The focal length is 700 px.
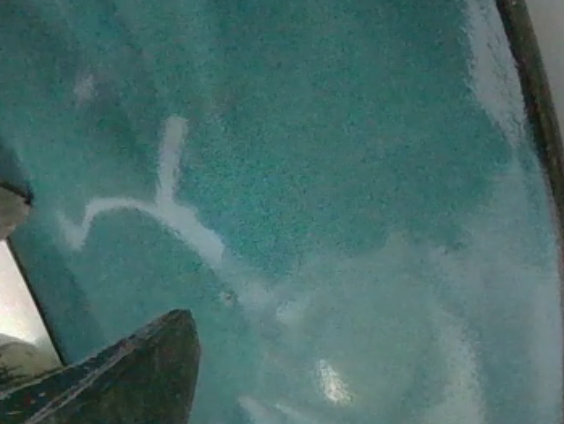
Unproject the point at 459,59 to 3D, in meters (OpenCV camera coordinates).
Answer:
(0.032, -0.028, 0.124)

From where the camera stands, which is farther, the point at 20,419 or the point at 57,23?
the point at 57,23

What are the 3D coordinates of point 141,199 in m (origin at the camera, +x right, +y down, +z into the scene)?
(-0.038, -0.003, 0.202)

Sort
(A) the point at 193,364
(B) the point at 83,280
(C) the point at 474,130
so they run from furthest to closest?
(B) the point at 83,280 > (A) the point at 193,364 > (C) the point at 474,130

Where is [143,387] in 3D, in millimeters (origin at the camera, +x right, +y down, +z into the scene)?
(-23, 30, 120)

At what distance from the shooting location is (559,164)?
0.405 feet

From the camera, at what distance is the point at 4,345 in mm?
306

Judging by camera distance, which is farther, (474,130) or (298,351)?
(298,351)

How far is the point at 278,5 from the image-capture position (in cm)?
14.2

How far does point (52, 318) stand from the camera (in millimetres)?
268

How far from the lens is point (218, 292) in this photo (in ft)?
0.66

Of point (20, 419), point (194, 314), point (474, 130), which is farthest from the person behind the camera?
point (194, 314)

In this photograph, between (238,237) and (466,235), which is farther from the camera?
(238,237)

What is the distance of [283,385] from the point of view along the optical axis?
203 millimetres

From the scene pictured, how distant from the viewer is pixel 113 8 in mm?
172

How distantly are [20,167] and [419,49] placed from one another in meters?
0.15

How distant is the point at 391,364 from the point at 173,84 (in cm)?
8.6

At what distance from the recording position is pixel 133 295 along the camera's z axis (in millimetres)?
228

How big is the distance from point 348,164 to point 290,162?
1.6 cm

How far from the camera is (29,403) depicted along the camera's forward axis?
9.7cm

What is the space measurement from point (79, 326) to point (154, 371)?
0.468 feet

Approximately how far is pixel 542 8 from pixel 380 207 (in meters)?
0.05

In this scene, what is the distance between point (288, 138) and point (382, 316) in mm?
48
